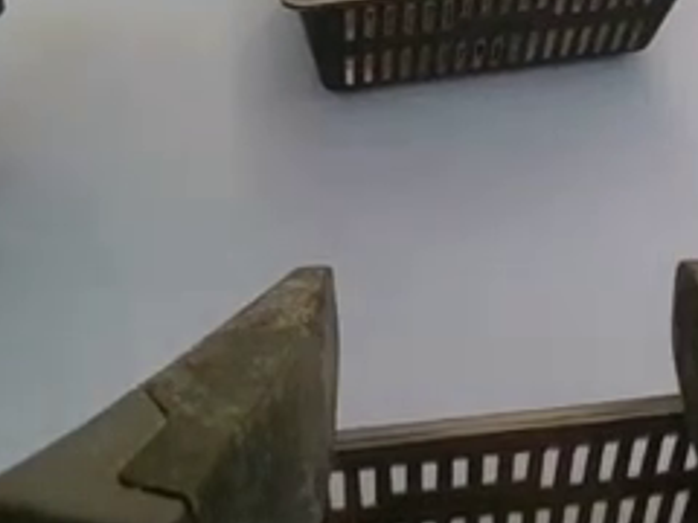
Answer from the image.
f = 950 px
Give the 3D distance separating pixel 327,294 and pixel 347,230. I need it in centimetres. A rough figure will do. 21 centimetres.
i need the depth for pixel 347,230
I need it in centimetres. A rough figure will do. 31 centimetres.
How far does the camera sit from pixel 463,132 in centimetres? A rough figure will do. 34 centimetres.
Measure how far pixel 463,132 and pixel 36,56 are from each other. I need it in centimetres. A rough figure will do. 17 centimetres.
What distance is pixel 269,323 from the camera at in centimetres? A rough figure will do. 9 centimetres.
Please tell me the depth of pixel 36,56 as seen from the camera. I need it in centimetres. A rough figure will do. 37 centimetres.
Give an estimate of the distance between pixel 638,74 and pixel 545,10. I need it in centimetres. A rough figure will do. 5 centimetres.
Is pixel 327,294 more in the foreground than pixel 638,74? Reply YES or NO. YES.
